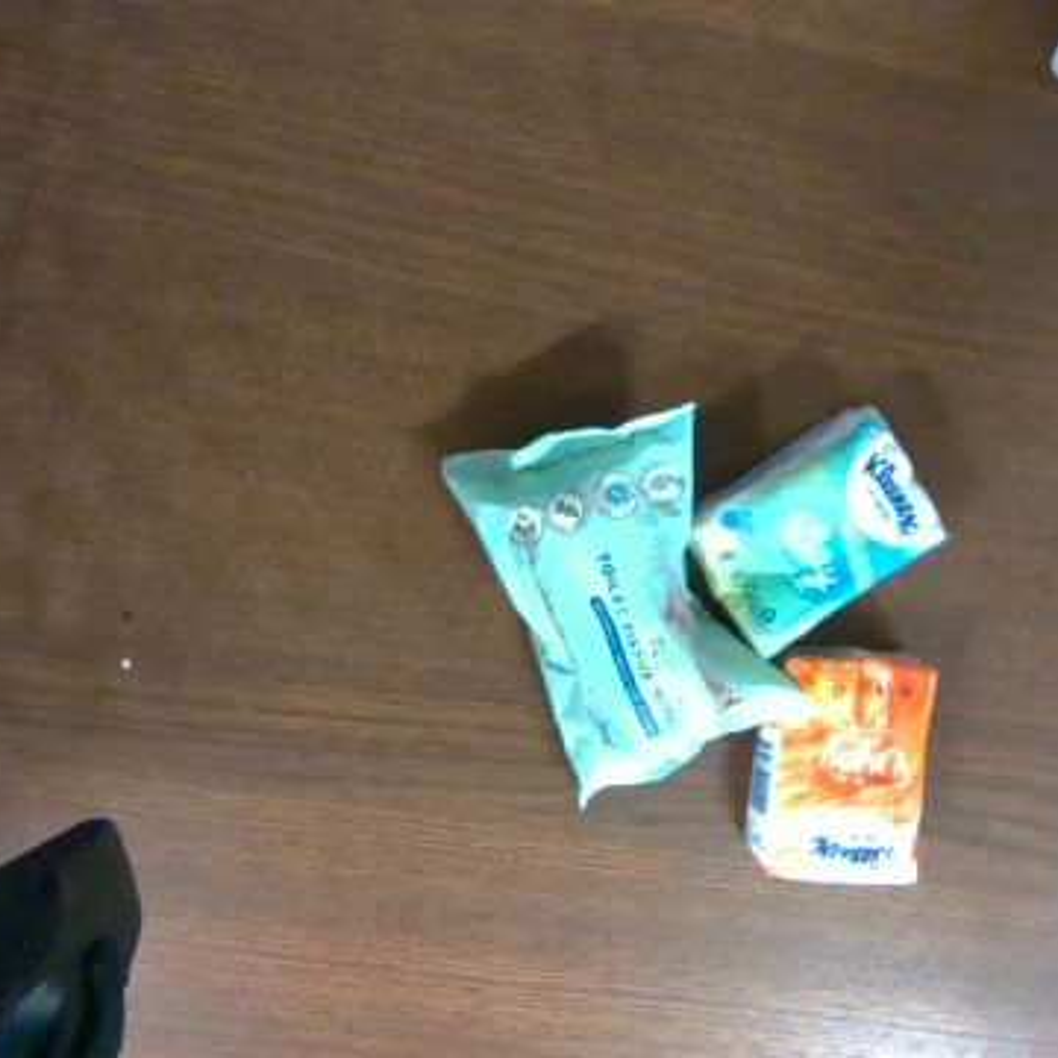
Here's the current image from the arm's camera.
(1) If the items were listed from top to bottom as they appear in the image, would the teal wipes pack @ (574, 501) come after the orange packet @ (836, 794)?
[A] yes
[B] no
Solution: [B]
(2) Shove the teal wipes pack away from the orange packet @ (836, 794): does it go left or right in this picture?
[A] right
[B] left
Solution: [B]
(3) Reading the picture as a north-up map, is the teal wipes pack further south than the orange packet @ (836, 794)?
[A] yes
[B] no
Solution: [B]
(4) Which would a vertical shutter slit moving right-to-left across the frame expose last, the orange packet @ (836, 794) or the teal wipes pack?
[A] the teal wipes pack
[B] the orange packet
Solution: [A]
